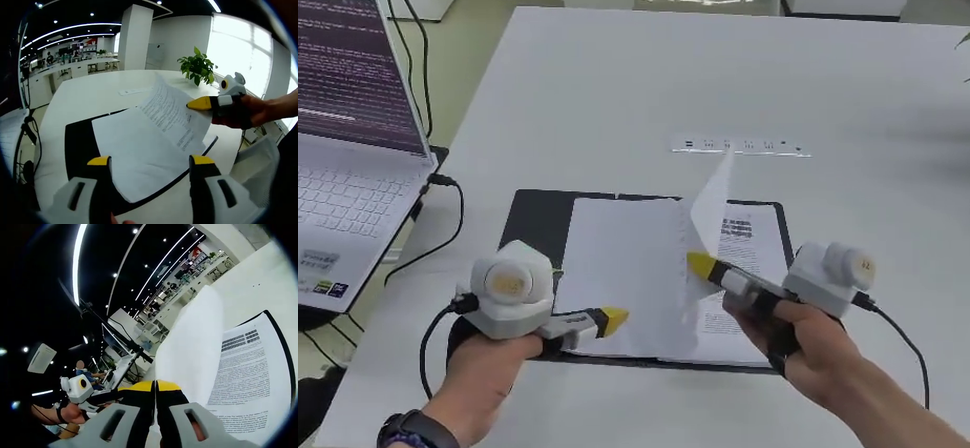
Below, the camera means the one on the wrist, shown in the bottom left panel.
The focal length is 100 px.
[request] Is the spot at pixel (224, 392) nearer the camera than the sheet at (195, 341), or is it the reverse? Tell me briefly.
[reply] That would be the spot at pixel (224, 392).
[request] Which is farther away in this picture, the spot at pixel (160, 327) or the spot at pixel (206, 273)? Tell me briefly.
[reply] My answer is the spot at pixel (160, 327).
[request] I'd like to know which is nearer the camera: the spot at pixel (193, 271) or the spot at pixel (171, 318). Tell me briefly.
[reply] Going with the spot at pixel (171, 318).
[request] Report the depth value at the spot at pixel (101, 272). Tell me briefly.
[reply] That's 217 cm.
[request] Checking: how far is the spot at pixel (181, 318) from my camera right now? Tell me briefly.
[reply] About 81 cm.
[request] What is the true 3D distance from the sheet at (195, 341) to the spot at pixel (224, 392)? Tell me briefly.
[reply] Looks like 26 cm.
